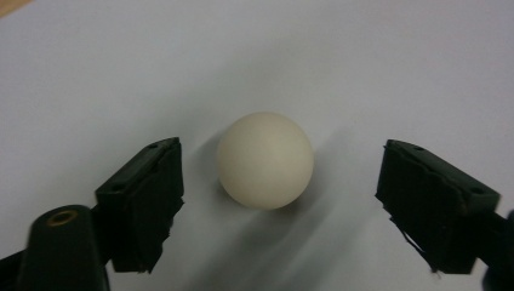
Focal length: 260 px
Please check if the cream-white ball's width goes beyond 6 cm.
No.
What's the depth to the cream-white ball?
9.6 cm.
